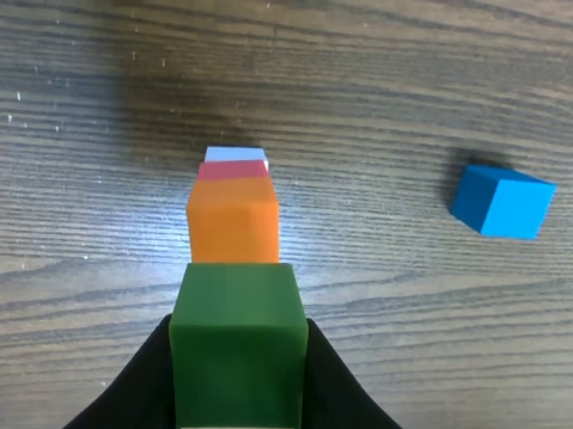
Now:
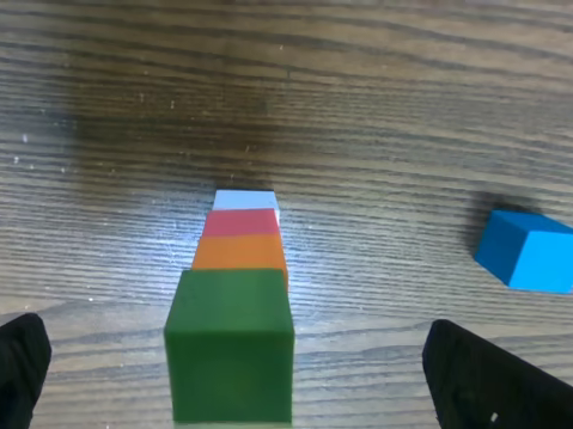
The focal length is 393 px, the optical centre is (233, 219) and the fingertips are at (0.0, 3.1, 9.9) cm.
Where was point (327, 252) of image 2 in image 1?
[312, 208]
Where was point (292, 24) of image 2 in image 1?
out of view
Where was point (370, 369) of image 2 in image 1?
[353, 321]
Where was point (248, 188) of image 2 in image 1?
[237, 145]
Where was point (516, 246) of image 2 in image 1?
[487, 197]
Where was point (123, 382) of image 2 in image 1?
[119, 339]
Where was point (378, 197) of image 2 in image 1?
[361, 153]
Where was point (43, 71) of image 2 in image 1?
[34, 27]
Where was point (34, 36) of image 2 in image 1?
out of view
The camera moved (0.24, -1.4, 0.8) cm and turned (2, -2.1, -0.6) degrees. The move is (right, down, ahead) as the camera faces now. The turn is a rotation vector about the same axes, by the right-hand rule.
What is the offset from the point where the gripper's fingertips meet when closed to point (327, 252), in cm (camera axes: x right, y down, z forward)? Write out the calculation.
Same point in image 1: (312, 208)
Lens distortion: small
Corrected for the turn = (312, 208) rotated by (-2, 2.1, 0.6) degrees = (327, 223)
Disparity in y = 223 - 252 = -29 px
Pixels from centre = 223 - 219 = 4 px
Depth = (focal length * move down - pixels from centre * move ahead) / disparity = (393 * (-1.4) - 4 * 0.8) / (-29) = (-550.2 - 3.2) / (-29) = -553.4 / (-29) = 19.1 cm
Right of the camera = (x - centre x) * depth / focal length = (327 - 233) * 19.1 / 393 = 4.6 cm
Down from the camera = (y - centre y) * depth / focal length = (252 - 219) * 19.1 / 393 = 1.6 cm
Offset = (right, down, depth) - fingertips = (4.6, 1.6, 19.1) - (0.0, 3.1, 9.9) = (4.6, -1.5, 9.2) cm
If I closed now, would that point be between the fingertips? no
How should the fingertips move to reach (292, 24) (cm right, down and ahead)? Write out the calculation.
Same point in image 1: out of view, so can't triangulate
Depth ≈ 15.2 cm
Right of the camera = (x - centre x) * depth / focal length = (292 - 233) * 15.2 / 393 = 2.3 cm
Down from the camera = (y - centre y) * depth / focal length = (24 - 219) * 15.2 / 393 = -7.5 cm
Offset = (right, down, depth) - fingertips = (2.3, -7.5, 15.2) - (0.0, 3.1, 9.9) = (2.3, -10.6, 5.3) cm
If I closed now, would that point be between the fingertips? no
